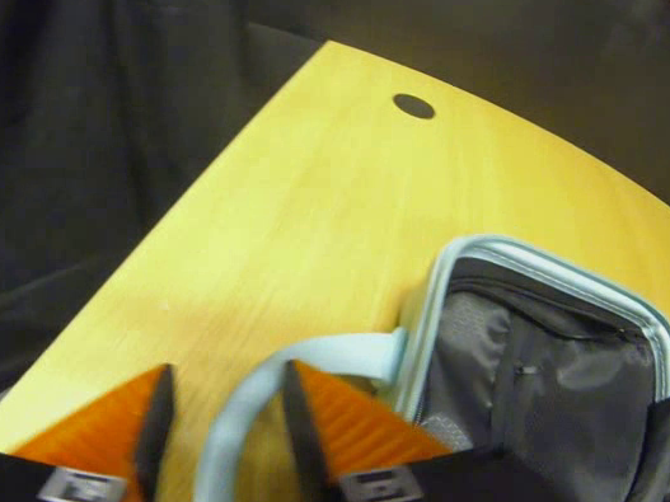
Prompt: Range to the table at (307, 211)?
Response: 0.280 meters.

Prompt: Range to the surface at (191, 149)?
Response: 0.675 meters.

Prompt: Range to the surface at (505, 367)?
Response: 0.216 meters.

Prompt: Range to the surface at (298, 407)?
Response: 0.126 meters.

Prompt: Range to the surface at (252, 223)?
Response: 0.258 meters.

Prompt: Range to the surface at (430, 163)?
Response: 0.374 meters.

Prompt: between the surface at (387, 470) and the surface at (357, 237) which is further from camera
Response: The surface at (357, 237).

